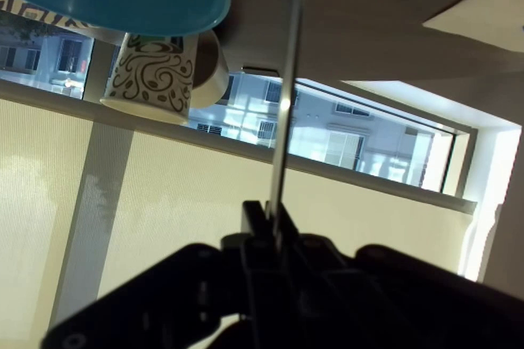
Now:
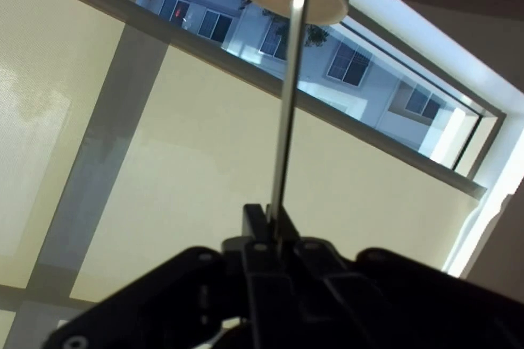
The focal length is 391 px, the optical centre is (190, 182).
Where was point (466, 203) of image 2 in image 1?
[459, 219]
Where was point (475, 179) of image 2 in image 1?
[464, 195]
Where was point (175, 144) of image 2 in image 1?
[155, 213]
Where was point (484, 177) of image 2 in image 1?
[472, 192]
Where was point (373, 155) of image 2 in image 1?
[347, 191]
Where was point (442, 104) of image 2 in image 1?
[418, 131]
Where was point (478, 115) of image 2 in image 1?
[452, 134]
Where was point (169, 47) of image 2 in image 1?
[135, 133]
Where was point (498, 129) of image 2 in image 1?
[473, 144]
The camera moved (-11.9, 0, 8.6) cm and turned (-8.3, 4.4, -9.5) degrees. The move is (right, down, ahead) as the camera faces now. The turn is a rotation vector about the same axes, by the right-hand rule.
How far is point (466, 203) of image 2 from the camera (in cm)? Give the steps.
Same point in image 1: (459, 219)
Lens distortion: small
With the camera's turn undone = (459, 219) rotated by (8.3, -4.4, 9.5) degrees = (410, 201)
Disparity in x = 410 - 466 = -56 px
Pixels from centre = 410 - 190 = 220 px
Depth = (focal length * move right - pixels from centre * move ahead) / disparity = (391 * (-11.9) - 220 * 8.6) / (-56) = (-4652.9 - 1892) / (-56) = -6544.9 / (-56) = 116.9 cm
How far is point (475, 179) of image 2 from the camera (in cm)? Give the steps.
Same point in image 1: (464, 195)
Lens distortion: small
With the camera's turn undone = (464, 195) rotated by (8.3, -4.4, 9.5) degrees = (420, 180)
Disparity in x = 420 - 475 = -55 px
Pixels from centre = 420 - 190 = 230 px
Depth = (focal length * move right - pixels from centre * move ahead) / disparity = (391 * (-11.9) - 230 * 8.6) / (-55) = (-4652.9 - 1978) / (-55) = -6630.9 / (-55) = 120.6 cm
